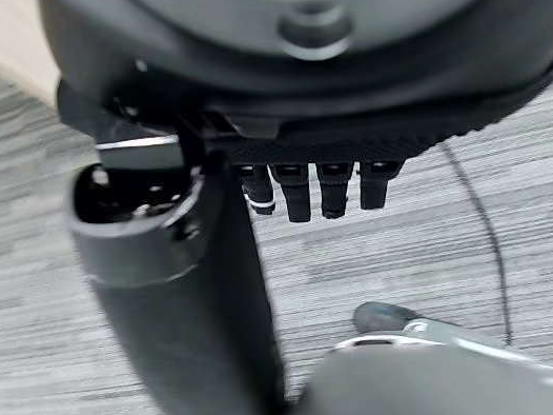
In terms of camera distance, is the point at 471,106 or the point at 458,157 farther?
the point at 458,157

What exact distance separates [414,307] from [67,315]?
2.185 ft

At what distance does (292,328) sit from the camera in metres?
0.55

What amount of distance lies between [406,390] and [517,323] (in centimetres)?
55.2

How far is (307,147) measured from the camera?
6.2 cm

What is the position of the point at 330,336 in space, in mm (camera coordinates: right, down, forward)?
(94, 223, 528)

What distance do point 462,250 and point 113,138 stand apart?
1.852 feet

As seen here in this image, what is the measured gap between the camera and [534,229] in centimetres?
48.3

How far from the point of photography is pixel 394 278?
1.708 ft

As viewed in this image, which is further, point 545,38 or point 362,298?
point 362,298

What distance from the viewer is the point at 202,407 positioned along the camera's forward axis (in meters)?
0.06

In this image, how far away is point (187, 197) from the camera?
0.05 metres

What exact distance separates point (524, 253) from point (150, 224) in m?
0.60

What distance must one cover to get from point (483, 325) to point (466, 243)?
0.14 m

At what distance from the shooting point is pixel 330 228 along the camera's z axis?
562 millimetres

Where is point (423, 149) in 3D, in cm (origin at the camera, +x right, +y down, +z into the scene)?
(3.1, -1.2, 6.6)

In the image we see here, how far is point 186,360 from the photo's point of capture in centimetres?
5.5

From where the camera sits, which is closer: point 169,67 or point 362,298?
point 169,67

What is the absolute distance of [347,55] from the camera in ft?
0.14

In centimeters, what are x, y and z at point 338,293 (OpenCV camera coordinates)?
(10.8, 15.0, 53.8)

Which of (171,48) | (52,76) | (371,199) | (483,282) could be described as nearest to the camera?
(171,48)

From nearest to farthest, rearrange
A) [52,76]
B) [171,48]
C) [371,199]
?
[171,48]
[371,199]
[52,76]

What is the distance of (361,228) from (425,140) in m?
0.50
